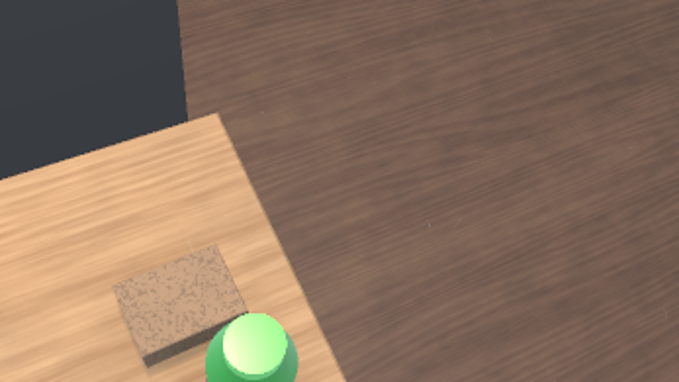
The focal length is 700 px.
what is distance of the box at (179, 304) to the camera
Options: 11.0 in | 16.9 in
16.9 in
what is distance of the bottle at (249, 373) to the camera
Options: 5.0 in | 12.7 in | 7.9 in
12.7 in
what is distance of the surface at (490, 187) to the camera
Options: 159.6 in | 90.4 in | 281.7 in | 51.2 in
51.2 in
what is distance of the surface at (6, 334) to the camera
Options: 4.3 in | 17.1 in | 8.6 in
17.1 in
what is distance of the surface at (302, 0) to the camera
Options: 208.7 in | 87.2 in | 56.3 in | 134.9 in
56.3 in
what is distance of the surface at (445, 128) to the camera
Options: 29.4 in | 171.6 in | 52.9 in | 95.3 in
52.9 in
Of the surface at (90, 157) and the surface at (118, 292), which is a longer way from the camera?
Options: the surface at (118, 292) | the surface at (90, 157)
the surface at (90, 157)
